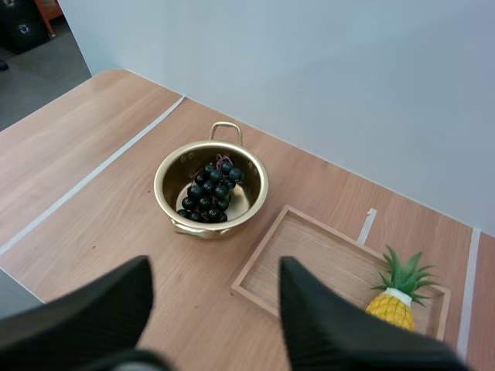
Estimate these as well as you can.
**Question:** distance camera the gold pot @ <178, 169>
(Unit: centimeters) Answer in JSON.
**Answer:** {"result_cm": 47.9}

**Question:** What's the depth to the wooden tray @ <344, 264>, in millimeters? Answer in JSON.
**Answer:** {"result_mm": 443}

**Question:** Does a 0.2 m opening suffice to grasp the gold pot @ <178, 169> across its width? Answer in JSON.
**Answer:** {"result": true}

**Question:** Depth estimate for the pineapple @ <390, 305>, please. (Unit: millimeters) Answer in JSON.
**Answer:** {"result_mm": 354}

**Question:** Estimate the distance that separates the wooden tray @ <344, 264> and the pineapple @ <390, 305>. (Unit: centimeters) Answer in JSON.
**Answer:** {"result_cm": 9.7}

